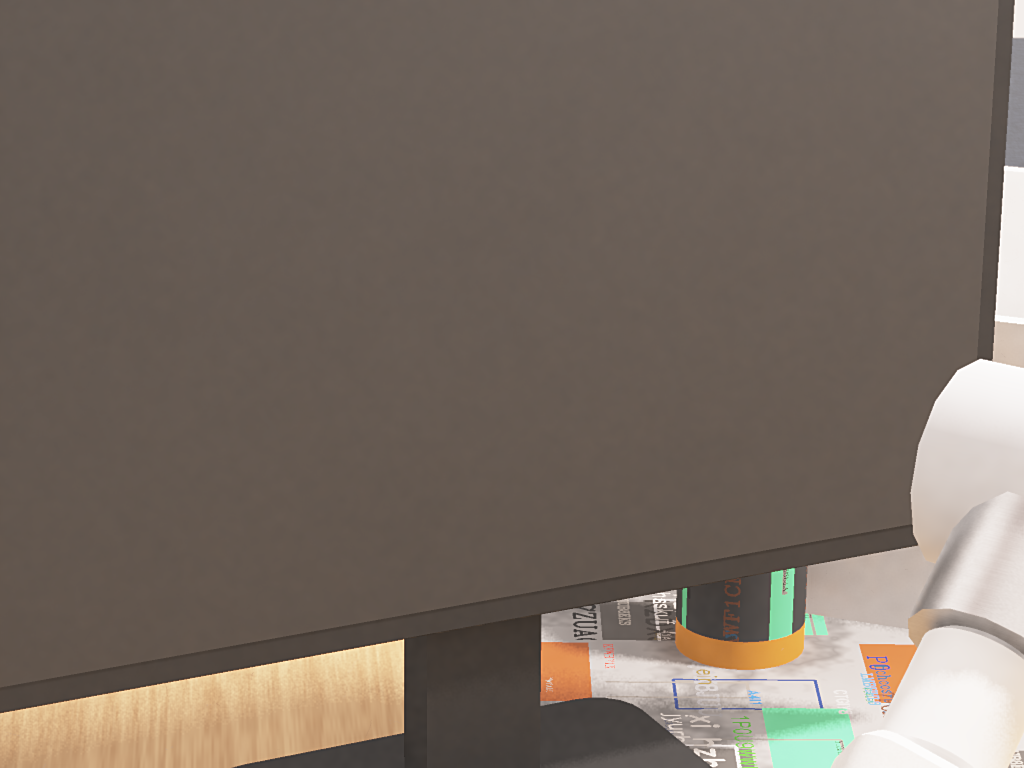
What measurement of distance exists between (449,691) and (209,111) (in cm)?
29.2

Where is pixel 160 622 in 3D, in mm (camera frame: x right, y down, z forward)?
(-143, 97, 1225)

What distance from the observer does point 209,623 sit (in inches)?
48.63

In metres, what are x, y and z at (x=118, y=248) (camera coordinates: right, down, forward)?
(-0.153, -0.053, 1.169)

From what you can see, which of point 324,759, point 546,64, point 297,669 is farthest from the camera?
point 297,669

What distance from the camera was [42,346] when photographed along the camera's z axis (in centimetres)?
116.7

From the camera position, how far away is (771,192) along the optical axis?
4.242 feet

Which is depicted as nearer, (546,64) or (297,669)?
(546,64)

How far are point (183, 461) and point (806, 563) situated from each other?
0.310 meters

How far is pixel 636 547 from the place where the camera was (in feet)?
4.320

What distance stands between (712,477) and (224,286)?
0.832 feet

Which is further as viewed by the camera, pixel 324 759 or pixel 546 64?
pixel 324 759

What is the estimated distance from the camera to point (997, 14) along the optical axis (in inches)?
51.86

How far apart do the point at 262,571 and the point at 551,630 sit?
0.326 metres

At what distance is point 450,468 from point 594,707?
0.690ft

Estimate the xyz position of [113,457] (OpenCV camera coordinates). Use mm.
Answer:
(-158, 29, 1194)

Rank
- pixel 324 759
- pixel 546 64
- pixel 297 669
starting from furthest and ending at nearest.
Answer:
pixel 297 669, pixel 324 759, pixel 546 64

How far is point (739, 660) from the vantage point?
1.490 metres

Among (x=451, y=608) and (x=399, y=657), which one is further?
(x=399, y=657)

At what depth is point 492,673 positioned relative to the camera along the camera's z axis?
1.315 m

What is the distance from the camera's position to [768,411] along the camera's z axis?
4.351ft

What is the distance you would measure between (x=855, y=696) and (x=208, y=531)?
38.9cm

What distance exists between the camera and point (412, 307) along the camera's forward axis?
48.54 inches
